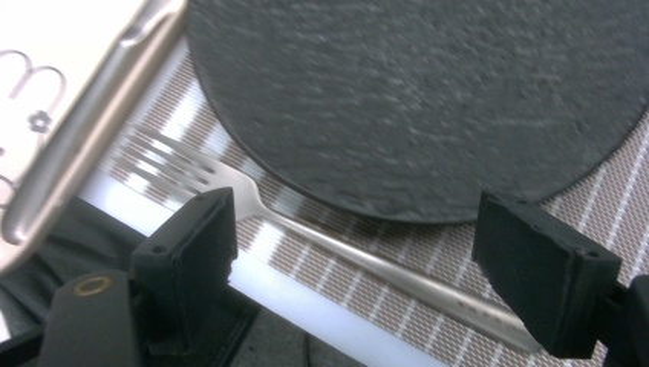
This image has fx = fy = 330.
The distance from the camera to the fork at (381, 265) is 0.143 m.
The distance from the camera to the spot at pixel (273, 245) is 0.149 m.
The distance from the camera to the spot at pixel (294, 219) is 0.151 m.
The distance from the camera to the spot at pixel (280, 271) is 0.147 m.
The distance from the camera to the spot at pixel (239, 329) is 0.284 m.
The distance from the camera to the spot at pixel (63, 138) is 0.158 m.
